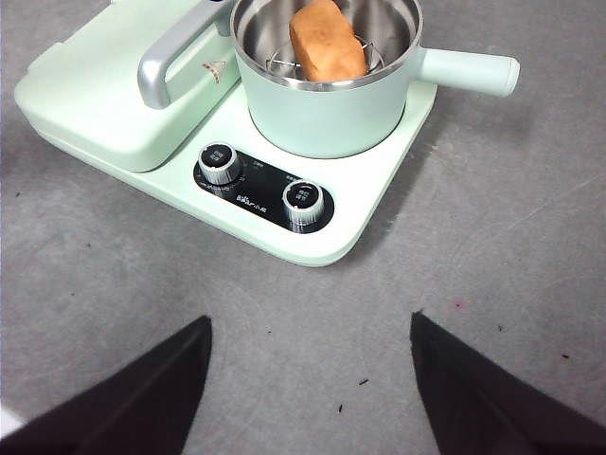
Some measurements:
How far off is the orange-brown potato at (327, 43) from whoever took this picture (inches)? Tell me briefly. The orange-brown potato at (327, 43) lies at roughly 14 in from the camera.
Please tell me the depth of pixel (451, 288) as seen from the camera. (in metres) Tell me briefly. Pixel (451, 288) appears at a camera distance of 0.38 m.
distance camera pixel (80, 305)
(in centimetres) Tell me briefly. From the viewpoint of this photo, pixel (80, 305) is 39 cm away.
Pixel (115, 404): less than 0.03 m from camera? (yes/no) no
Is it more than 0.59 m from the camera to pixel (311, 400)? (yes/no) no
